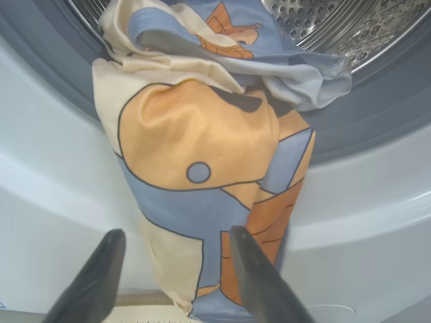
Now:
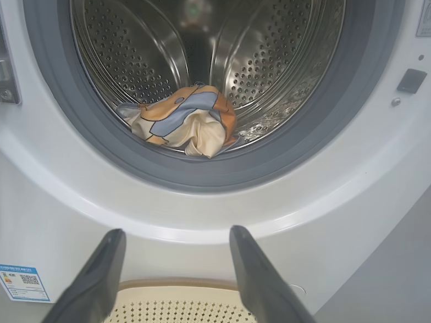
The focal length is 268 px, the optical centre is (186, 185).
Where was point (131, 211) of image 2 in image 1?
[107, 195]
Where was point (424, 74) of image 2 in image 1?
out of view
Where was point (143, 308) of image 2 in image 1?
out of view
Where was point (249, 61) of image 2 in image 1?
out of view
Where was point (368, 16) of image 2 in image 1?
out of view
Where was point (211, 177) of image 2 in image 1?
hidden
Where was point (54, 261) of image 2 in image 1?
out of view
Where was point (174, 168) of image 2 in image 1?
hidden
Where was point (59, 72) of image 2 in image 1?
out of view
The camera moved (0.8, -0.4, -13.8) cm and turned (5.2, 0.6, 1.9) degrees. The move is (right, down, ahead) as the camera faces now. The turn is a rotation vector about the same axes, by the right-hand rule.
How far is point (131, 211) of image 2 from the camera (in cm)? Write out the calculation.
Same point in image 1: (107, 195)
Lens distortion: small
With the camera's turn undone = (107, 195) rotated by (-5.2, -0.6, -1.9) degrees = (104, 222)
Parallax in x = 104 - 131 = -27 px
Pixels from centre = 104 - 186 = -82 px
Depth = (focal length * move right - pixels from centre * move ahead) / parallax = (268 * 0.8 - (-82) * (-13.8)) / (-27) = (214.4 - 1131.6) / (-27) = -917.2 / (-27) = 34.0 cm
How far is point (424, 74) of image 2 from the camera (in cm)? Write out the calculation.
Same point in image 1: out of view, so can't triangulate
Estimated depth ~ 24.1 cm
